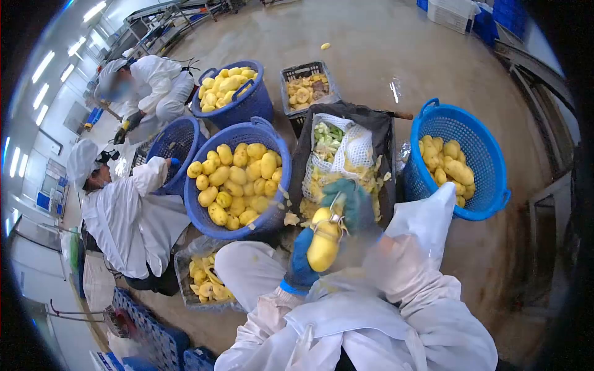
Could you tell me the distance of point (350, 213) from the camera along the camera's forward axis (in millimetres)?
336

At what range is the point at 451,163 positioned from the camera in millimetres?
549

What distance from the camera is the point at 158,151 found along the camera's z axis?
0.916 m

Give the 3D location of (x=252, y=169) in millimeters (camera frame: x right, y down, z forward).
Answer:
(-181, -85, 767)

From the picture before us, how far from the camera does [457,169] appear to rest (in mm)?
535

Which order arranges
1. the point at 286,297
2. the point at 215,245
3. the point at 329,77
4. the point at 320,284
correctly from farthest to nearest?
the point at 329,77, the point at 215,245, the point at 320,284, the point at 286,297

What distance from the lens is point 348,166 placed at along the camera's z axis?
69.6cm

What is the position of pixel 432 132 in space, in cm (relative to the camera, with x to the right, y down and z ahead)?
(60.7, -25.9, 66.7)

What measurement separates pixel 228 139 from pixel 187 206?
0.329 meters

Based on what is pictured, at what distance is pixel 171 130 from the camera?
90.3 cm

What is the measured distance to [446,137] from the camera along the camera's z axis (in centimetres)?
67.1

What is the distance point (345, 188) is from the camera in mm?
343

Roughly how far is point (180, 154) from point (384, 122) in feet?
3.902

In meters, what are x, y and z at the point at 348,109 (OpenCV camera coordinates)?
(0.194, -0.302, 0.650)

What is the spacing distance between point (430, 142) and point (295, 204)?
2.089ft

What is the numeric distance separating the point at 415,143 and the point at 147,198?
3.530 feet

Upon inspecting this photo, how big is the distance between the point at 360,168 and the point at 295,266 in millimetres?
470

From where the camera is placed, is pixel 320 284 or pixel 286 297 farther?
pixel 320 284

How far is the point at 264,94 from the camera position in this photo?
945 millimetres

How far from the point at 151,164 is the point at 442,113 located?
118.8cm

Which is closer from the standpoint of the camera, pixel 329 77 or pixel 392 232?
pixel 392 232

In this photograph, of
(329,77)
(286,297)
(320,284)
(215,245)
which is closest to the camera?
(286,297)

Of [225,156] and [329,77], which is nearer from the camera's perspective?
[225,156]
